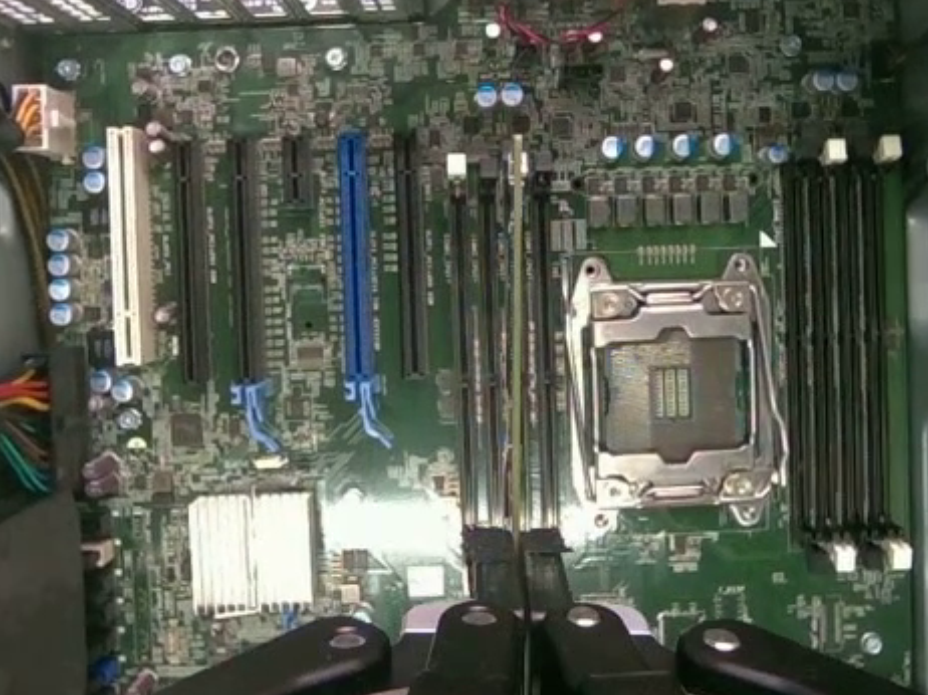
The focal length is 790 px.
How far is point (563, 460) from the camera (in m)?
0.298
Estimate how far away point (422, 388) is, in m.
0.298
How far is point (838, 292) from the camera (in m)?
0.297
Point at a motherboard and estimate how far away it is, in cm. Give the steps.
Position in the image: (404, 286)
Opposite edges: (84, 344), (903, 318)
Span in the image = sqrt((903 - 84)^2 + (344 - 318)^2) = 819 px
Physical span ≈ 30.9 cm
Distance from the camera = focal length * physical span / span in the image = 790 * 30.9 / 819 = 29.8 cm
